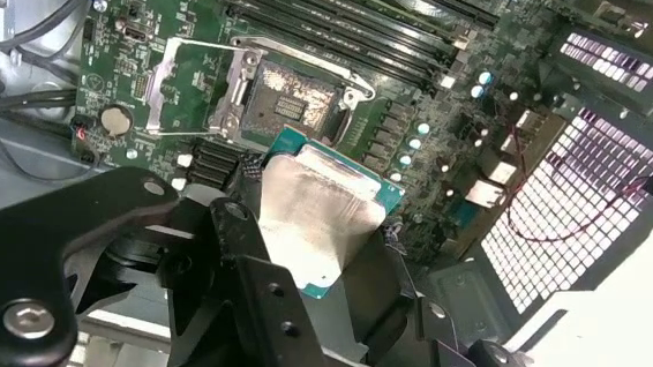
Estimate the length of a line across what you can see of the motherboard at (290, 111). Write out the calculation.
Real span ≈ 32.0 cm
Endpoints: (78, 107), (544, 117)
Span in pixels = √((544 − 78)² + (117 − 107)²) = 466 px
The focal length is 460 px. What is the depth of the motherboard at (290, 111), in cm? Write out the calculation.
Depth = focal length × real span ÷ span in pixels = 460 × 32.0 ÷ 466 = 31.6 cm
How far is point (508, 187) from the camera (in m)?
0.32
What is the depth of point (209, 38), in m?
0.29
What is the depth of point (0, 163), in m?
0.31
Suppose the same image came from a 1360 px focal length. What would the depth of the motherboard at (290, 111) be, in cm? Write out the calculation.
Depth = focal length × real span ÷ span in pixels = 1360 × 32.0 ÷ 466 = 93.4 cm
